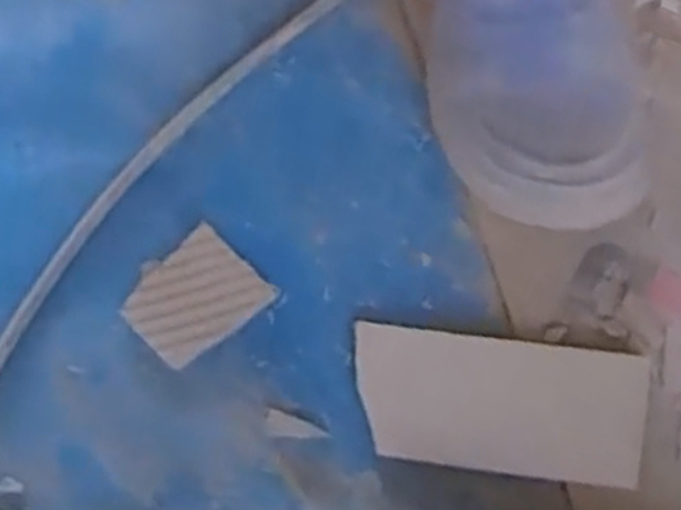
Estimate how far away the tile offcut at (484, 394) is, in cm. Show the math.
Edges: (357, 388), (646, 424)
Real size ≈ 15.5 cm
Apparent size = √((646 − 357)² + (424 − 388)²) = 291 px
Focal length ≈ 980 px
Distance from the camera = focal length × real size ÷ apparent size = 980 × 15.5 ÷ 291 = 52.2 cm
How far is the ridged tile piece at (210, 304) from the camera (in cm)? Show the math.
Edges: (142, 339), (241, 257)
Real size ≈ 7.4 cm
Apparent size = √((241 − 142)² + (339 − 257)²) = 129 px
Distance from the camera = focal length × real size ÷ apparent size = 980 × 7.4 ÷ 129 = 56.2 cm
